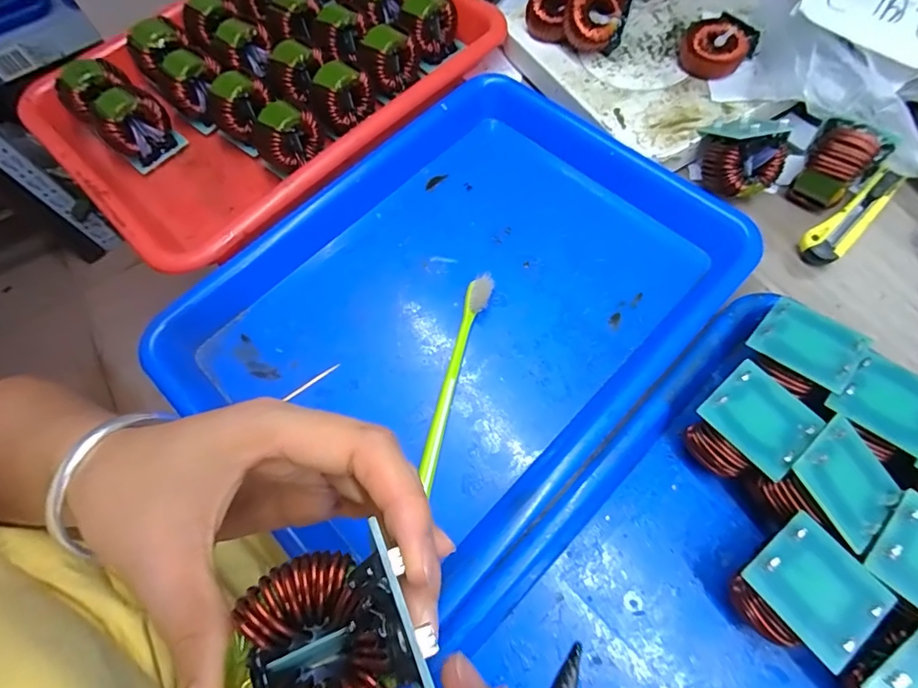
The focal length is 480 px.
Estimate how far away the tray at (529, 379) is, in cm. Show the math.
Opposite edges: (762, 235), (443, 639)
True size: about 34.4 cm
Size in the image = sqrt((762 - 443)^2 + (639 - 235)^2) = 515 px
Distance = focal length * true size / size in the image = 480 * 34.4 / 515 = 32.1 cm
